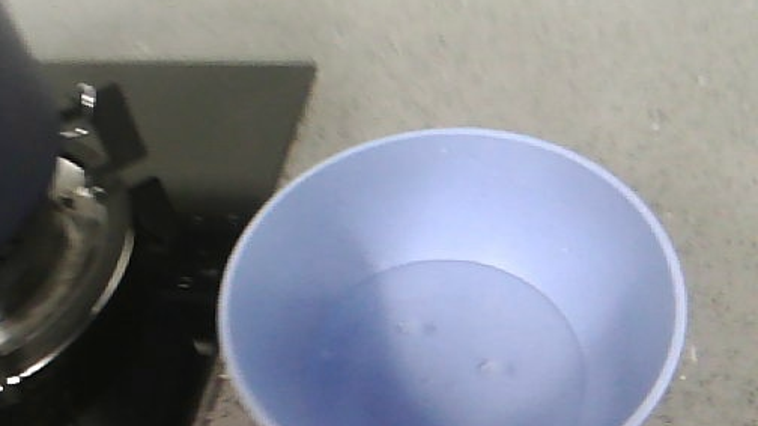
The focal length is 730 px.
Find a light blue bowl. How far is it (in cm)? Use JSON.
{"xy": [451, 295], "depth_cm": 31.2}
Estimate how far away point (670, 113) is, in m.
0.362
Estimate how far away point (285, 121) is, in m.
0.407
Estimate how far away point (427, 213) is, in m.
0.308
